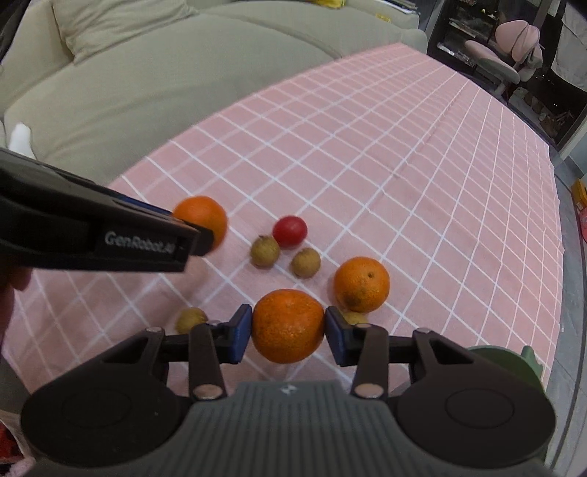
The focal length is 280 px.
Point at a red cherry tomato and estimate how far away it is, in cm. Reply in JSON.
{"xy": [290, 230], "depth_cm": 23.9}
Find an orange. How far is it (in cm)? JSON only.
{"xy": [288, 318], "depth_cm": 12.4}
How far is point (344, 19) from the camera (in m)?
0.701
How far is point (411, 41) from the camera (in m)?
0.886
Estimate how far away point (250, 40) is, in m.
0.505
